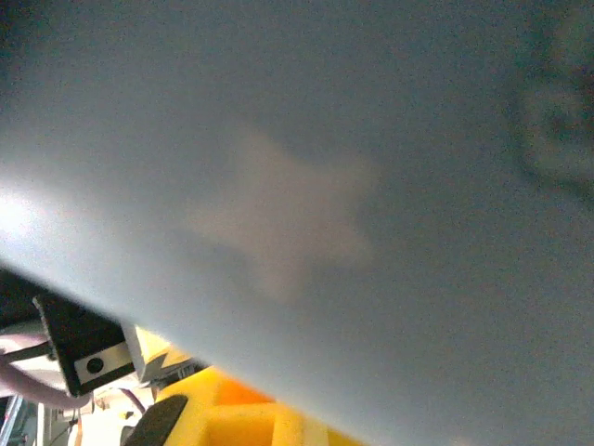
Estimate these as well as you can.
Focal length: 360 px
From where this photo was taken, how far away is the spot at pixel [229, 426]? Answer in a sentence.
The distance between the lens and the spot at pixel [229, 426] is 59 mm.
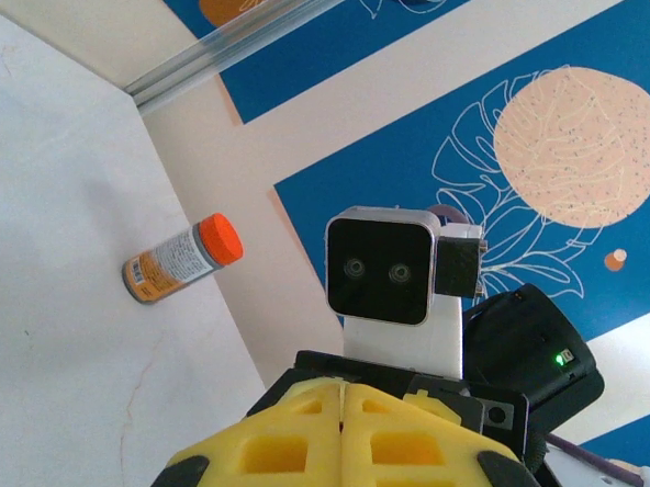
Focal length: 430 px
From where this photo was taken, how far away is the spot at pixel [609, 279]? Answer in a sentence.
The distance between the lens and the spot at pixel [609, 279] is 606 mm.
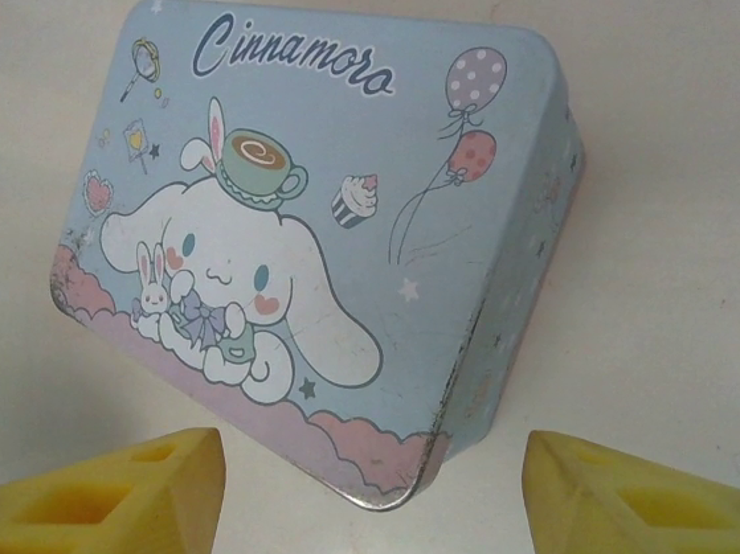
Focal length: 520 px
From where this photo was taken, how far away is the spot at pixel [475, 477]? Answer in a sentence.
The distance between the lens and the spot at pixel [475, 477] is 197 mm.
